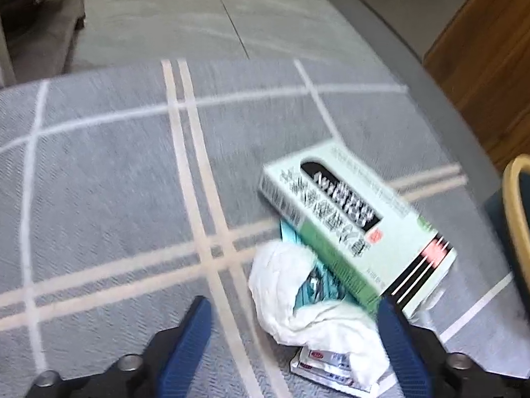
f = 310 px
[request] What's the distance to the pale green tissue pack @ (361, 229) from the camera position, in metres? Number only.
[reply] 0.183
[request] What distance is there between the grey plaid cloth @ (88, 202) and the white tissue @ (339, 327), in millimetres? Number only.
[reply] 168
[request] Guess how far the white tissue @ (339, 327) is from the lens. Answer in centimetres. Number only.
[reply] 15.6
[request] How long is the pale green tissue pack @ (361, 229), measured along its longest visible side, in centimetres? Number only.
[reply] 12.6
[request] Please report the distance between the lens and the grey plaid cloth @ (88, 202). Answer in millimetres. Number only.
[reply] 162
